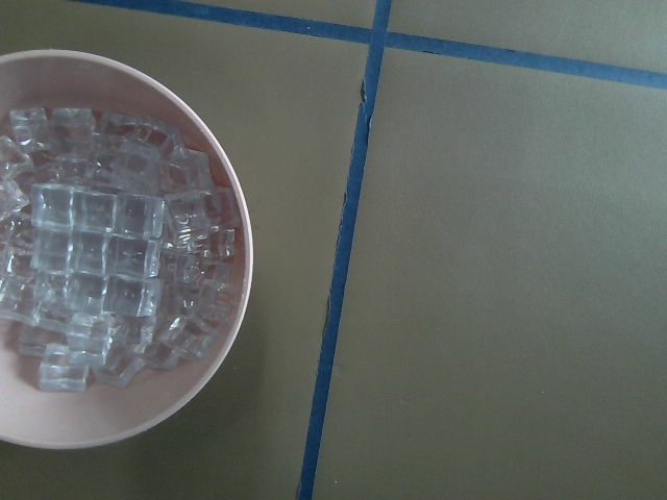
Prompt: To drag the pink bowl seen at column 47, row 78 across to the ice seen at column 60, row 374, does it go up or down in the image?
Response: down

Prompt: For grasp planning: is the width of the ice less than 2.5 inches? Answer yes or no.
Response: yes

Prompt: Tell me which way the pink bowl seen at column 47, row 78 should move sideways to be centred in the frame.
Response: right

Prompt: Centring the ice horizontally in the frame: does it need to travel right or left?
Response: right

